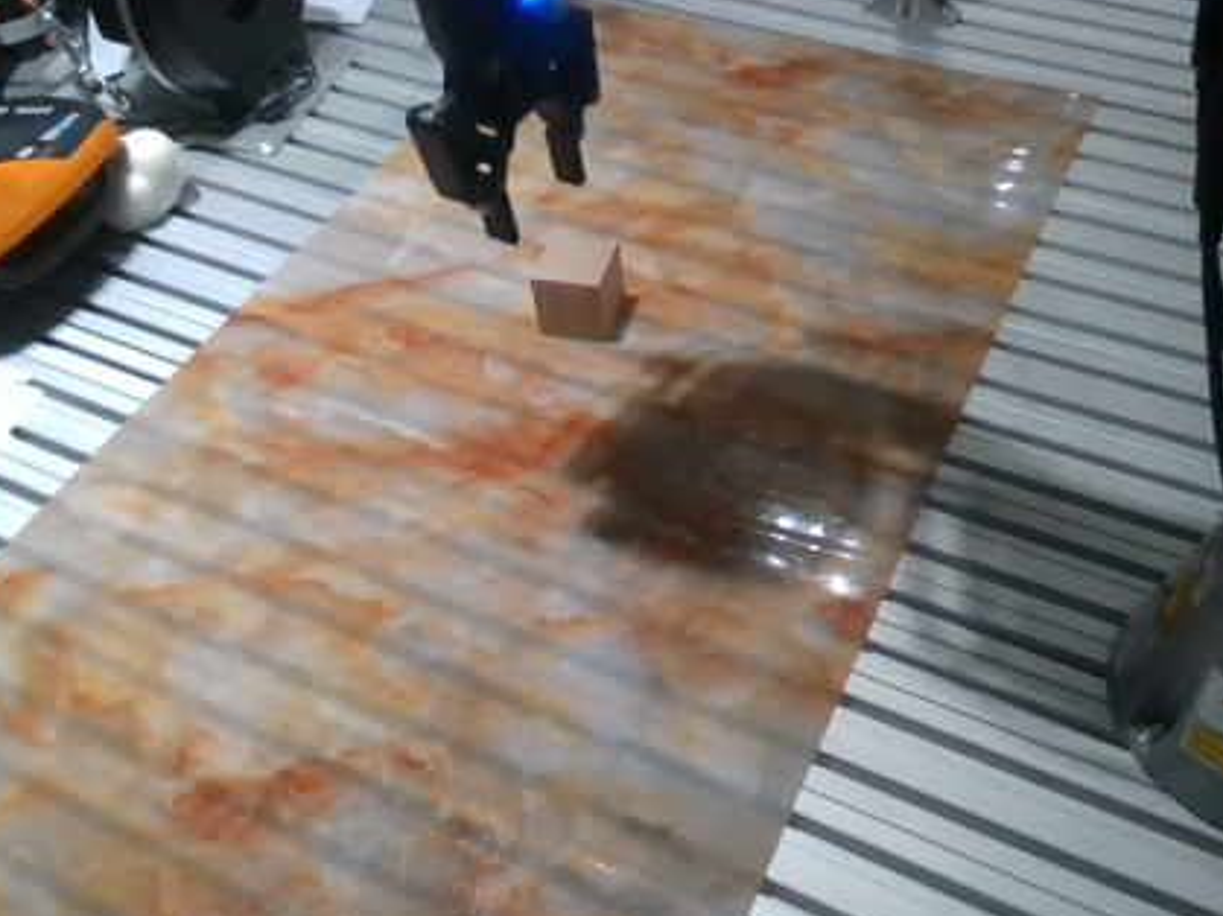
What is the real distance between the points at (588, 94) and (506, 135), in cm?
8.3
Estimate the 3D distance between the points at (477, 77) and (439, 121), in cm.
3.5
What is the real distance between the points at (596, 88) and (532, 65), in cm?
6.9
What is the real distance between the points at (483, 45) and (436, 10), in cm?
3.0
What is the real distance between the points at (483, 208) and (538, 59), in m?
0.091
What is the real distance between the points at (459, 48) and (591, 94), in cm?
12.0
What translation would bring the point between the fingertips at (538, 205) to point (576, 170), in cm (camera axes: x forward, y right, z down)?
1.1, 2.3, -2.4
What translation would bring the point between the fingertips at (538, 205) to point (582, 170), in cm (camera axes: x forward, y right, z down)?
0.9, 2.6, -2.4
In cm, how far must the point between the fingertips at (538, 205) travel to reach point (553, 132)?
4.6
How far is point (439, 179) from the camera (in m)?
0.765
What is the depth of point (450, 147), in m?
0.736
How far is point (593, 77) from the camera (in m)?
0.821
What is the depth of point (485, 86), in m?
0.745
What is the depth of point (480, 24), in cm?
71.0
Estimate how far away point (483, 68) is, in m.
0.739
